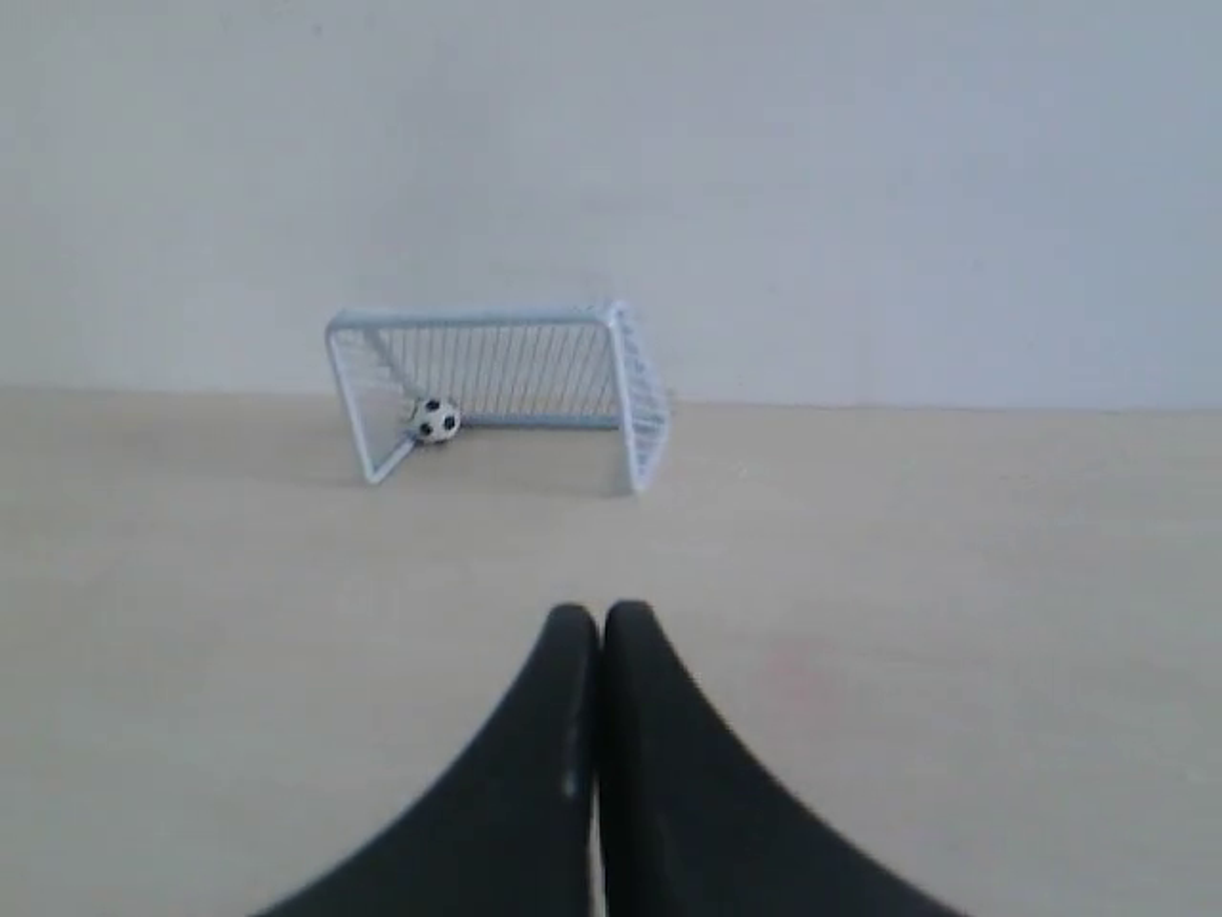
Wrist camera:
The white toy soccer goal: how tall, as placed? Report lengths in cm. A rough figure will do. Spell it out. Twelve centimetres
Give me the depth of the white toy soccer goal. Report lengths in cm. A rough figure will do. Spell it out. Sixty-nine centimetres
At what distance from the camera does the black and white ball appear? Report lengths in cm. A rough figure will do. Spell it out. Seventy centimetres
